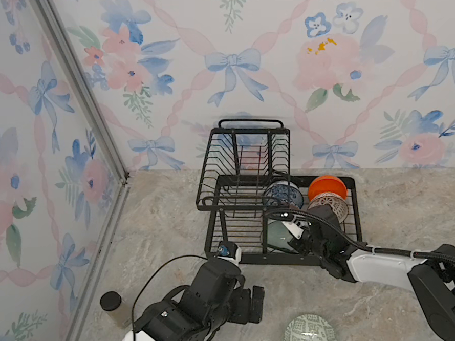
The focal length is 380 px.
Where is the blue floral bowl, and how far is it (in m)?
(279, 191), 1.105 m
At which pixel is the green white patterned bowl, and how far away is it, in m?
(309, 340), 0.879 m
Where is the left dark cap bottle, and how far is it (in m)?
(109, 300), 0.843 m
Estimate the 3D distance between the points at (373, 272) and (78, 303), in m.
0.771
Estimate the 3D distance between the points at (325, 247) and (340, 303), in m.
0.227
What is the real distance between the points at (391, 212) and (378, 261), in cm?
50.4
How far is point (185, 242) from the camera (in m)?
1.069
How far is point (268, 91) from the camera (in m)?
1.048
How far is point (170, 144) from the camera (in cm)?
118.4
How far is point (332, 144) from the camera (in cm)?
119.2
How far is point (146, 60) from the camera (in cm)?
96.9
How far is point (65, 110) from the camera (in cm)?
96.8
